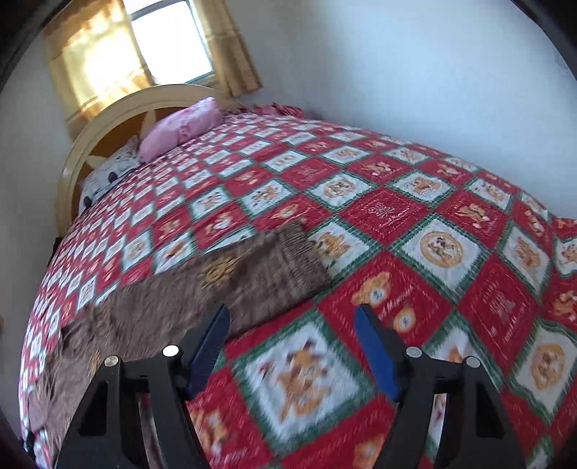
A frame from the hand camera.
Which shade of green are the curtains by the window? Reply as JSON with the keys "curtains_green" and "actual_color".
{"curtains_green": false, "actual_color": "golden yellow"}
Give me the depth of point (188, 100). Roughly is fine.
Around 1226 millimetres
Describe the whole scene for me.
A bed with a patterned cover stands in a room with pale walls, next to a bright window with curtains. A brownish-grey cloth lies across the bed, and there are pillows by the curved headboard. Two black gripper fingers reach in from the bottom of the view.
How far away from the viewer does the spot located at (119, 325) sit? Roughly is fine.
Around 233 millimetres
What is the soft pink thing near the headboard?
It looks like a pillow.
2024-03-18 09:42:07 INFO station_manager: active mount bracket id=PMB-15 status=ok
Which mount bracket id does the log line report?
The log line reports mount bracket id PMB-15.
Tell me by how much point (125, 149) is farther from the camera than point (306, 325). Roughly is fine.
Around 915 millimetres
